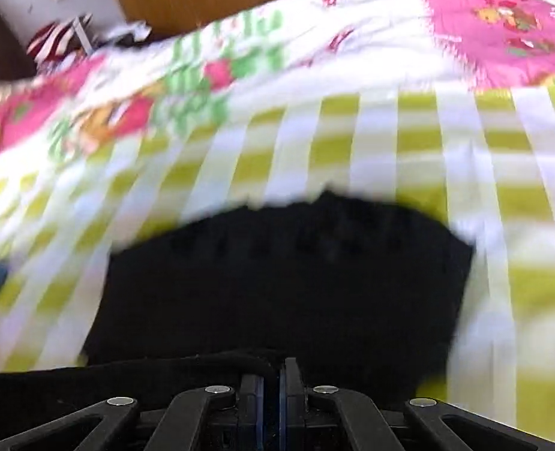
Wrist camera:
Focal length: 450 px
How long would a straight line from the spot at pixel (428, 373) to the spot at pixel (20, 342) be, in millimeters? 454 millimeters
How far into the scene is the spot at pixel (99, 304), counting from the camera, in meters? 0.478 meters
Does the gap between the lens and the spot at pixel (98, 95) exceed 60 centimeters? yes
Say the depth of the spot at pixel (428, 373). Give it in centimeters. 29.3 centimeters
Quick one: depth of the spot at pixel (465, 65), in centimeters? 58.4 centimeters
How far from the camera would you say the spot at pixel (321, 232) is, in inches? 17.1 inches
